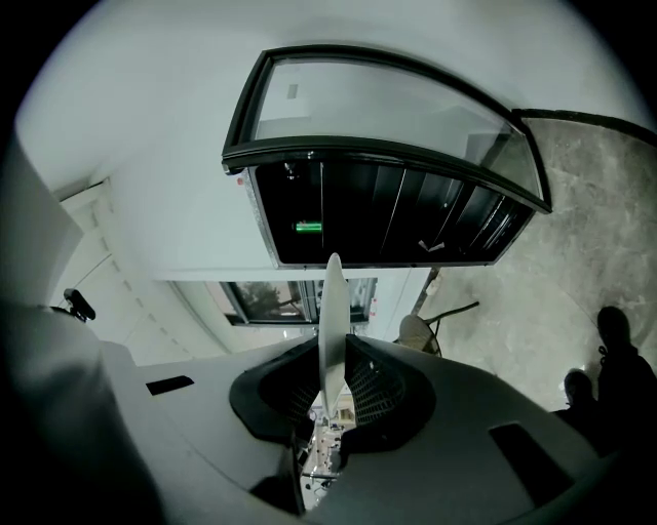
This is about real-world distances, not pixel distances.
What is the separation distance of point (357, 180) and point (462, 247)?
537mm

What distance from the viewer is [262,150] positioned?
8.20 inches

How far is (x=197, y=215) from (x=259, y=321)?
4.764 feet

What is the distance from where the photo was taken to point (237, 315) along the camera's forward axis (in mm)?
1651

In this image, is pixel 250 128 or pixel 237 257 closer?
pixel 250 128

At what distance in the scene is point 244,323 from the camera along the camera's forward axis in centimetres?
167.5

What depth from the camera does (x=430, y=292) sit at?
1102 millimetres

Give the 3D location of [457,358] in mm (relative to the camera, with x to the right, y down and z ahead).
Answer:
(826, 674, 786)

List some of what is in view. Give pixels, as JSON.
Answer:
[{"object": "plate", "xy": [332, 307]}]

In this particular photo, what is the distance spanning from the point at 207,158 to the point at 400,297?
1.474 meters

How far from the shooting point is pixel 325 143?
0.211 meters

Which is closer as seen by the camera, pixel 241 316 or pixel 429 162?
pixel 429 162

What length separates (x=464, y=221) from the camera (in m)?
0.579

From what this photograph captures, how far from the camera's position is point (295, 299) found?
5.159 feet

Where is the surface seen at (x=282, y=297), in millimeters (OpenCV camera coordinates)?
(-552, 405, 1554)

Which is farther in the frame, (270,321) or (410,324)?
(270,321)

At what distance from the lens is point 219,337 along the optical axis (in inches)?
72.44

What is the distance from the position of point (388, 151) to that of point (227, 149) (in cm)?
27.3
